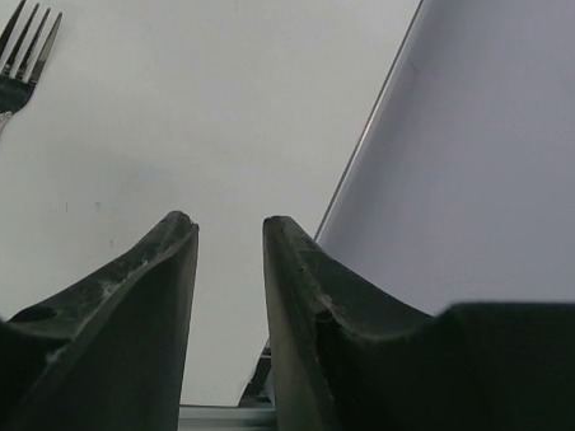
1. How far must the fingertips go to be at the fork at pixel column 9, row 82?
18 centimetres
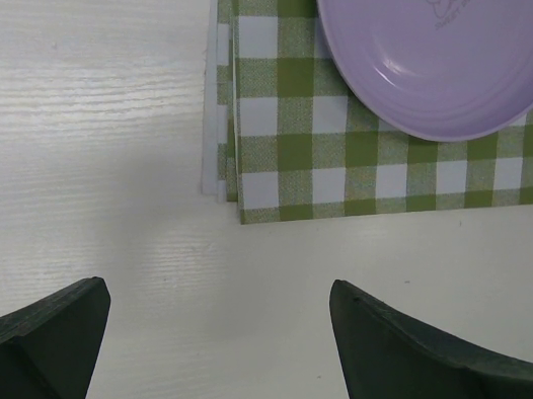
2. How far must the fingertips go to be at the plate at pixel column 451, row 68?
24 centimetres
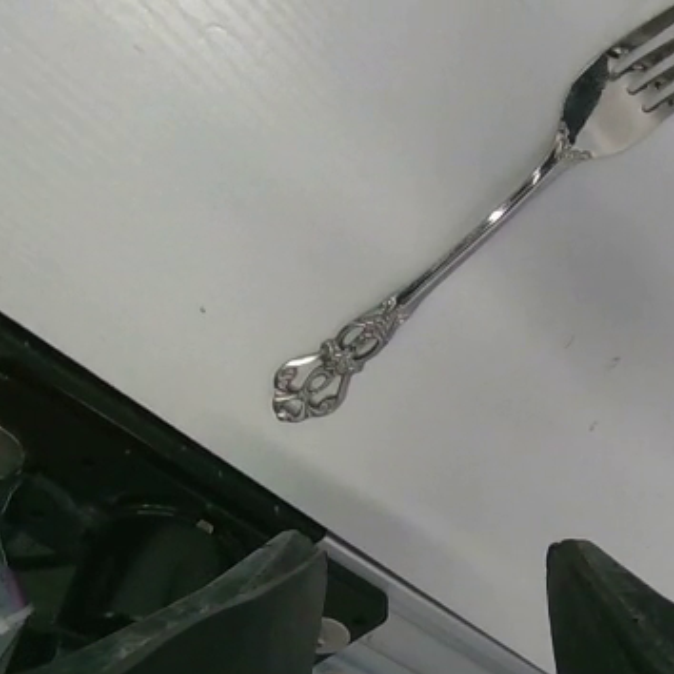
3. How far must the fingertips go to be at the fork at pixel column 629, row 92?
14 centimetres
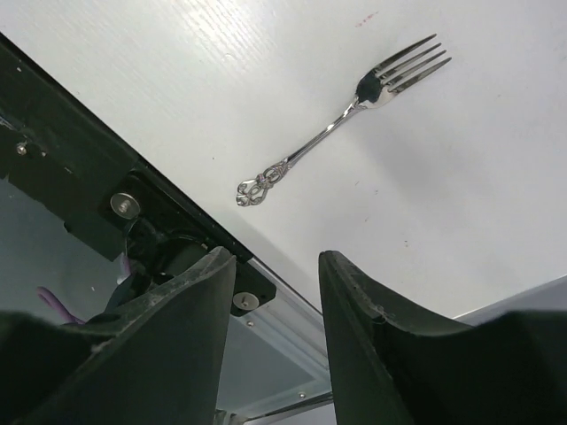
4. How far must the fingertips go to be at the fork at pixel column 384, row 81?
17 centimetres
